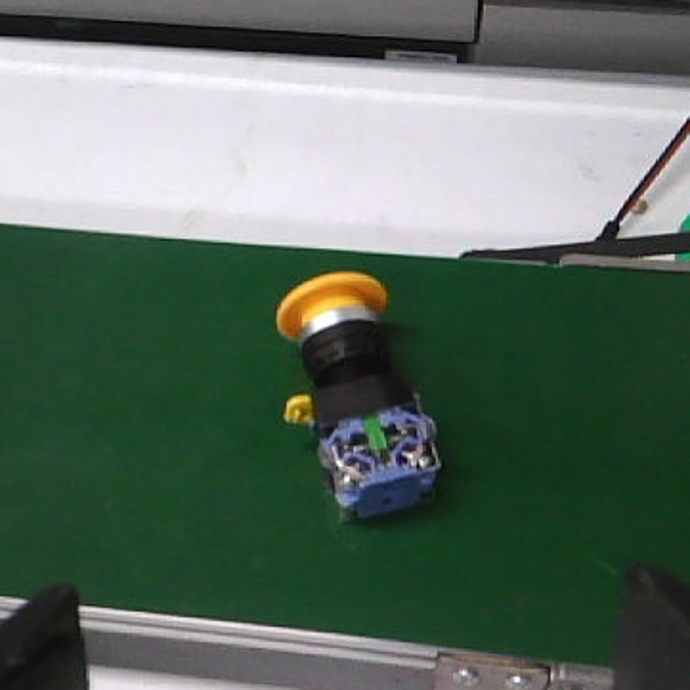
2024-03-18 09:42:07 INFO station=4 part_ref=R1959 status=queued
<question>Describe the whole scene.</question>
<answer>A switch with a yellow-orange cap, a black middle and a blue base lies on its side on a green surface with a metal rail along the near edge. Behind it are a white surface and some grey panels, with a thin cable at the right. Dark gripper fingertips show in the two lower corners.</answer>
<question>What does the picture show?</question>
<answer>A push-button switch with a yellow-orange mushroom head and a blue base lies on a green conveyor-like surface.</answer>
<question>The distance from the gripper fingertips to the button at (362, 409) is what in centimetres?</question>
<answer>17.1 cm</answer>
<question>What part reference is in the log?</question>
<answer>The part reference in the log is R1959.</answer>
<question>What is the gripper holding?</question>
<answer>The gripper isn't holding or touching anything.</answer>
